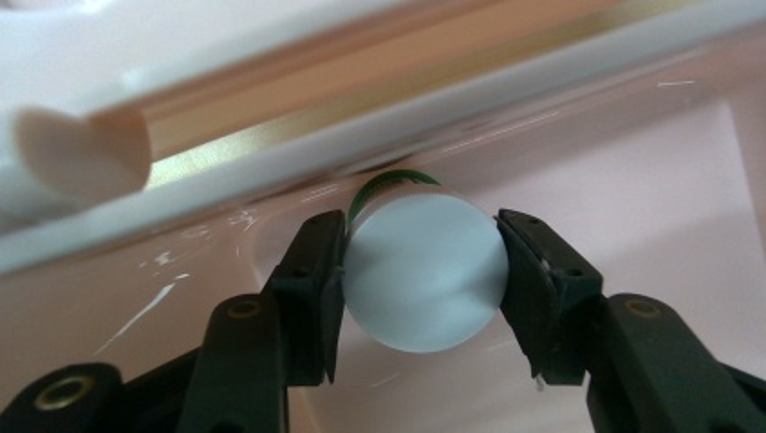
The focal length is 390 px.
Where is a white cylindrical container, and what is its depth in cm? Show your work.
Position in the image: (427, 257)
Edges: (345, 260), (506, 260)
Size in pixels = 506 − 345 = 161 px
Physical size ≈ 3.8 cm
Distance from the camera = focal length × physical size / size in pixels = 390 × 3.8 / 161 = 9.2 cm
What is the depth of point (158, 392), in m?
0.063
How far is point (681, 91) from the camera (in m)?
0.153
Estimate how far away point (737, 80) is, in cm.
15.0
